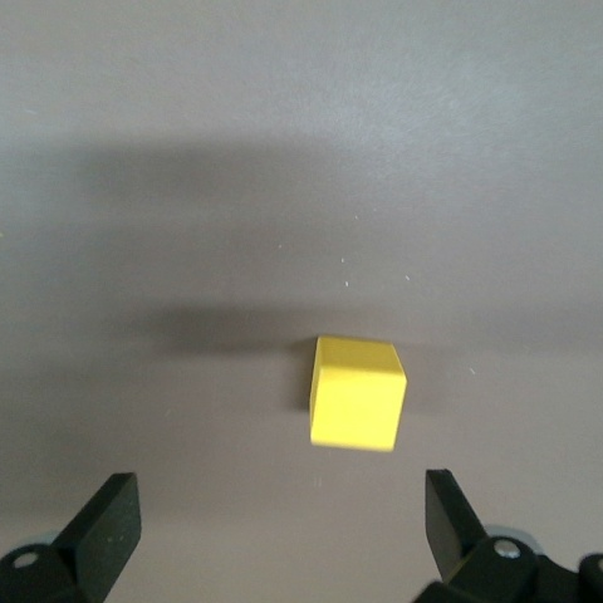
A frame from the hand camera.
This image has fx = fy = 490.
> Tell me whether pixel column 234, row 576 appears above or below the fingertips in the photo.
Below
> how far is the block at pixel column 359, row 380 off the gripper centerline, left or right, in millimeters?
Right by 37 mm
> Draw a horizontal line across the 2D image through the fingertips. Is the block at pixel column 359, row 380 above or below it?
Above
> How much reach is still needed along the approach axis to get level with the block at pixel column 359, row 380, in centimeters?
10.4 cm
